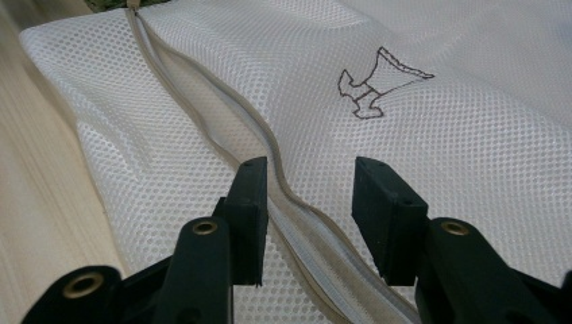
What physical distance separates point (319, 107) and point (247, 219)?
14.3 centimetres

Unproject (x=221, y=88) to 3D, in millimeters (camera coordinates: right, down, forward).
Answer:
(-42, -49, 195)

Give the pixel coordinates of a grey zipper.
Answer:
(252, 118)

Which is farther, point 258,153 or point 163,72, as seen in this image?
point 163,72

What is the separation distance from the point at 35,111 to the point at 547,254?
33.4 cm

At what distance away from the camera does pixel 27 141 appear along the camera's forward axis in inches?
7.33

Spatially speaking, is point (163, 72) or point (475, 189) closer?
point (475, 189)

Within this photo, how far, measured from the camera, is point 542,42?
279mm

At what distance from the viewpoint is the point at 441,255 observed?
6.2 cm

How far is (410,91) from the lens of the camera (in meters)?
0.221

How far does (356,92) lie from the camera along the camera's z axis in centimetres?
22.0

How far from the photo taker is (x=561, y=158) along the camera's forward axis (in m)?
0.192

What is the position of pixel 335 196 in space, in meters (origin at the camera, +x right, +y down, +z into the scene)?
(0.030, 0.021, 0.176)

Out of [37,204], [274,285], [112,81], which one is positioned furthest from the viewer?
[112,81]

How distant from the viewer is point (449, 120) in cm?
20.8

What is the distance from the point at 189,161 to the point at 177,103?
2.09 inches

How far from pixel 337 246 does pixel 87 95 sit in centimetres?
18.5

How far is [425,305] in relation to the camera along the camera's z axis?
69mm
